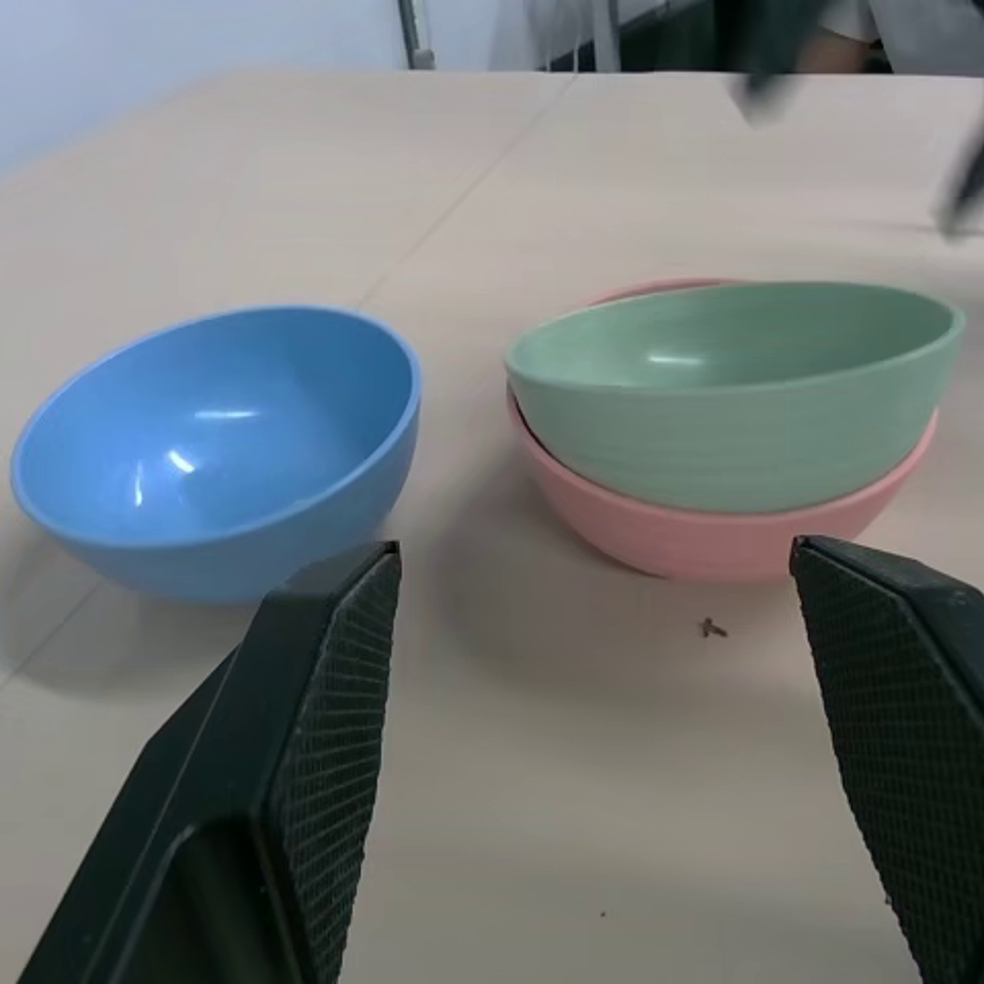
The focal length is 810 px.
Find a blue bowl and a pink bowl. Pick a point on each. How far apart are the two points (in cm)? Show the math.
Blue bowl: at (220, 445), depth ≈ 33.4 cm
Pink bowl: at (728, 538), depth ≈ 22.8 cm
Gap across the image ≈ 18.6 cm
Depth gap = 33.4 − 22.8 = 10.6 cm
Distance = √(gap across the image² + depth gap²) = √(18.6² + 10.6²) = 21.4 cm
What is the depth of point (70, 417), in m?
0.295
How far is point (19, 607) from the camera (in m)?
0.289
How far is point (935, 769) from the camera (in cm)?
6.9
